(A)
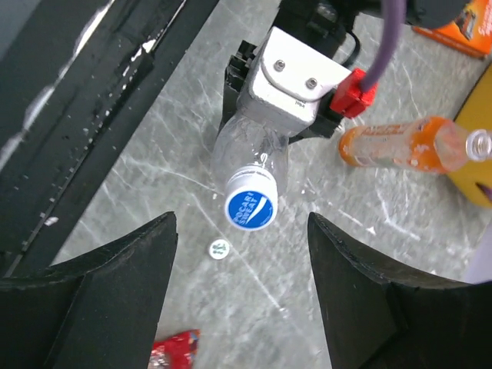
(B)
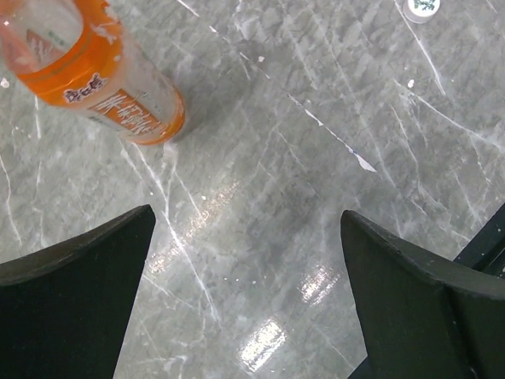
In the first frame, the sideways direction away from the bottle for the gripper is left.
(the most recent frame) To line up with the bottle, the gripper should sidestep left.
